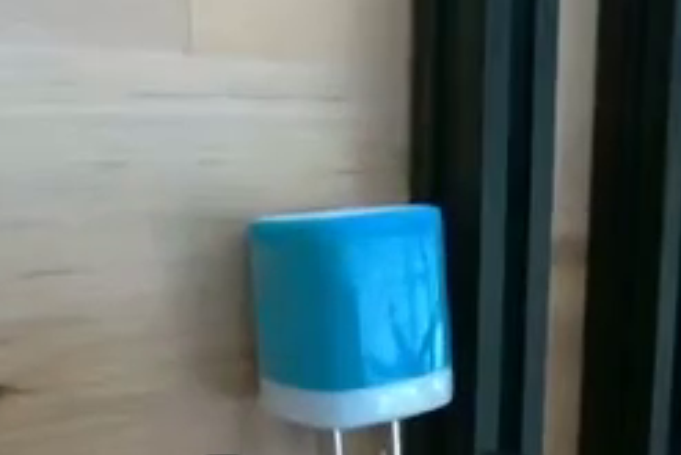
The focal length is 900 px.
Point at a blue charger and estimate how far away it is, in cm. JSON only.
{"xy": [354, 312], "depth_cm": 15.2}
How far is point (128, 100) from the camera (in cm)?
16.0
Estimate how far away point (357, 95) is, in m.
0.181
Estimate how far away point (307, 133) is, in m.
0.178
